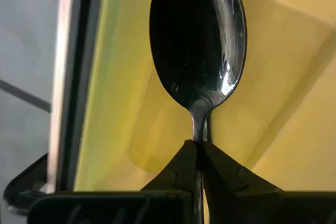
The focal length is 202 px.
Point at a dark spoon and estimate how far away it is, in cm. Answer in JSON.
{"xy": [197, 57], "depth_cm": 9.1}
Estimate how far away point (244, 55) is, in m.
0.09
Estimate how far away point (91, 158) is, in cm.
13.7
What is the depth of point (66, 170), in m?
0.19
